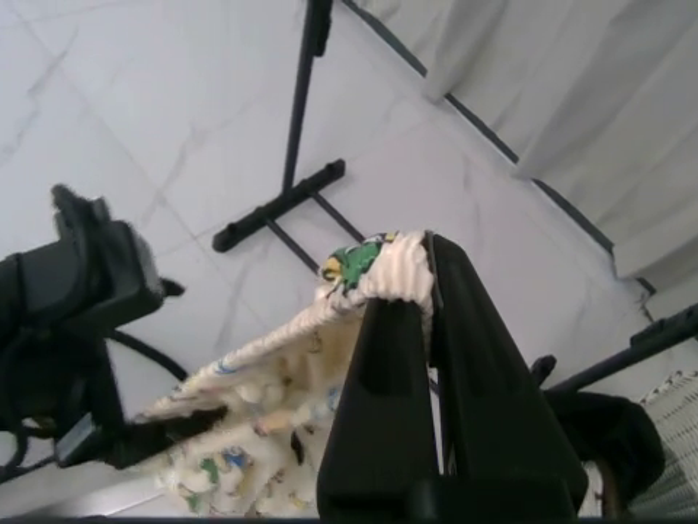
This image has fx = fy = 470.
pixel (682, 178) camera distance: 1115 millimeters.
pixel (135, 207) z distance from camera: 1098 millimeters.
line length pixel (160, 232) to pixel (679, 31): 1223 millimeters.
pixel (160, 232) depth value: 1080 millimeters.
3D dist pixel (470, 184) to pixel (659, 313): 618 millimeters.
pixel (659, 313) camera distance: 1197 millimeters.
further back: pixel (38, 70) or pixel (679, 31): Pixel (38, 70).
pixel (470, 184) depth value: 1350 millimeters.
